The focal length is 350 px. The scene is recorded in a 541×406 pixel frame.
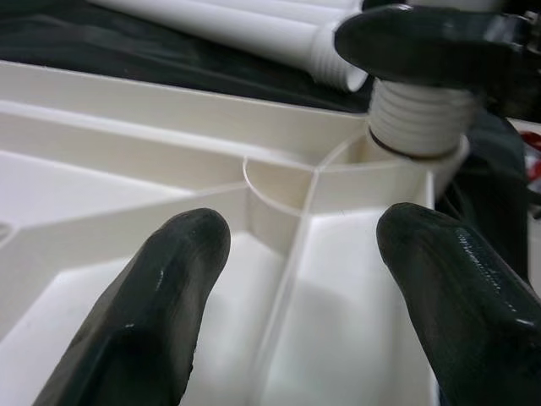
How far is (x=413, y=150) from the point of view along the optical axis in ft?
0.534

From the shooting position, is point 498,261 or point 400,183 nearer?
point 498,261

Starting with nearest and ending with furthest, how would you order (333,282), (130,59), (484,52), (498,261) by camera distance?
(498,261) → (484,52) → (333,282) → (130,59)

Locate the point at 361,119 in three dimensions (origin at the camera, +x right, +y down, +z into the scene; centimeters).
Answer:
(4.6, -4.4, 18.4)

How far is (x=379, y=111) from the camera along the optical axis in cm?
16.3

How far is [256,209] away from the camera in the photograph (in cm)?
16.8

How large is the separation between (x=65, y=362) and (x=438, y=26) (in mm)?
141

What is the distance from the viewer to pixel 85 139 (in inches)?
8.02

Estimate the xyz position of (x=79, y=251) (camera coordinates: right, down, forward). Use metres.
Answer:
(-0.093, 0.023, 0.160)

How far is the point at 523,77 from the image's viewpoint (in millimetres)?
118

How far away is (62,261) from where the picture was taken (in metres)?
0.160

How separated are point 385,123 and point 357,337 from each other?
9.7 cm

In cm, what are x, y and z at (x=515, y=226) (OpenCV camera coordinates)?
(14.2, 1.5, 20.3)

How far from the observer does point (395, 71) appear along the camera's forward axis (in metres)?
0.135

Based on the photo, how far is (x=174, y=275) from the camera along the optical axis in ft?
0.215

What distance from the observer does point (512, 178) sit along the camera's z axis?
234mm

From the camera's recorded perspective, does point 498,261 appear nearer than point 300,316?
Yes

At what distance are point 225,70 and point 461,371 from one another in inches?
11.32

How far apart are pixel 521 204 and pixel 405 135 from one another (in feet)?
0.392

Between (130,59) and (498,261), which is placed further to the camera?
(130,59)

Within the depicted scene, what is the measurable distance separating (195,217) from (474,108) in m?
0.129

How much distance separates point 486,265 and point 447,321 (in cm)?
1.3

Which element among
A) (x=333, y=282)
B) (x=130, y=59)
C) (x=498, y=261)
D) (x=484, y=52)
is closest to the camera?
(x=498, y=261)
